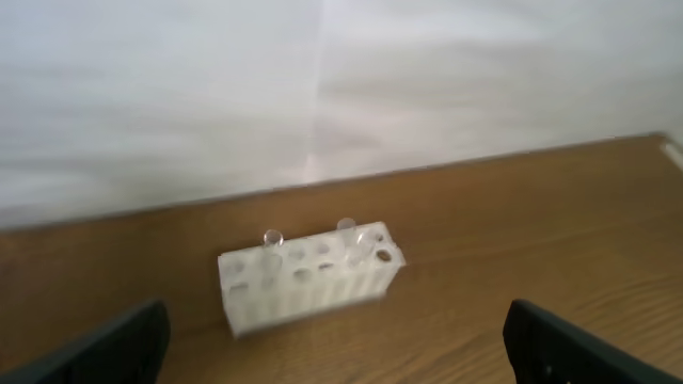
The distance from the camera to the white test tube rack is thirty-three centimetres.
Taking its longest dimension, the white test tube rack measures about eighteen centimetres.
